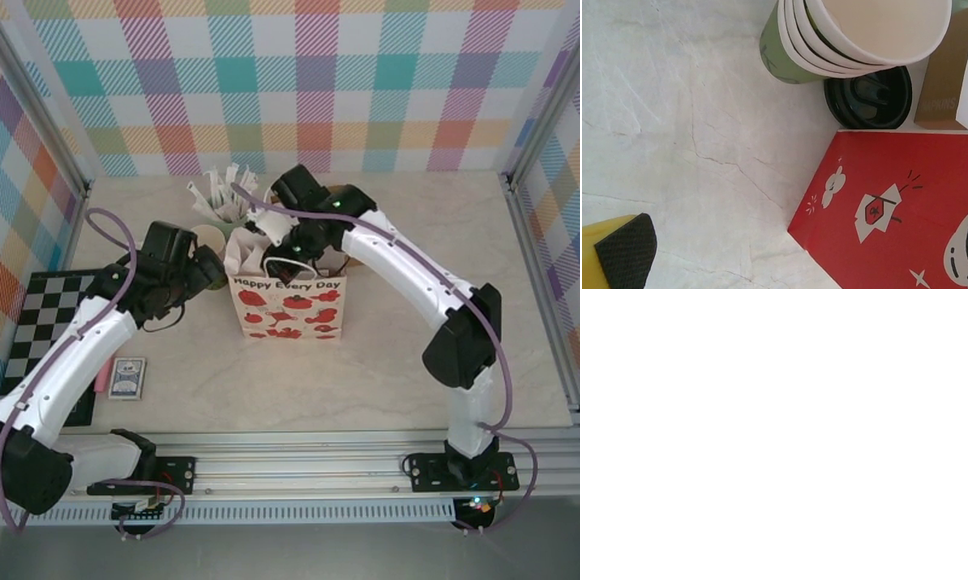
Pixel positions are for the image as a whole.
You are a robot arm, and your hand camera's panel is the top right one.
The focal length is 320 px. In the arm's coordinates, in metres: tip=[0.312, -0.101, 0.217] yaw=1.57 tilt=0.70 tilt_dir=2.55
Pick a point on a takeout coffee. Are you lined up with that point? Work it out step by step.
Takeout coffee: pixel (869, 98)
Going straight down, the gripper lands at: (712, 177)
Offset right in the picture ≈ 0.143 m
Offset up in the picture ≈ 0.071 m
Picture right, in the arm's axes = (cos(yaw), sin(yaw)) = (cos(1.57), sin(1.57)) = (0.001, 1.000)
Picture up, in the arm's axes = (-sin(yaw), cos(yaw)) = (-1.000, 0.001)
Move = offset right × picture right + offset up × picture up = 0.143 × (0.001, 1.000) + 0.071 × (-1.000, 0.001) = (-0.071, 0.143) m
Target = tip + move = (0.312, -0.101) + (-0.071, 0.143) = (0.241, 0.042) m
Distance to move = √((-0.071)² + 0.143²) = 0.160 m
Lined up (within 0.02 m)? 0.160 ≥ 0.02, so no
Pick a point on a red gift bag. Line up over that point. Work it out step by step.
Red gift bag: pixel (943, 217)
Going straight down, the gripper lands at: (712, 177)
Offset right in the picture ≈ 0.089 m
Offset up in the picture ≈ -0.012 m
Picture right, in the arm's axes = (cos(yaw), sin(yaw)) = (cos(1.57), sin(1.57)) = (0.001, 1.000)
Picture up, in the arm's axes = (-sin(yaw), cos(yaw)) = (-1.000, 0.001)
Move = offset right × picture right + offset up × picture up = 0.089 × (0.001, 1.000) + (-0.012) × (-1.000, 0.001) = (0.012, 0.089) m
Target = tip + move = (0.312, -0.101) + (0.012, 0.089) = (0.324, -0.012) m
Distance to move = √(0.012² + 0.089²) = 0.090 m
Already lined up (within 0.02 m)? 0.090 ≥ 0.02, so no
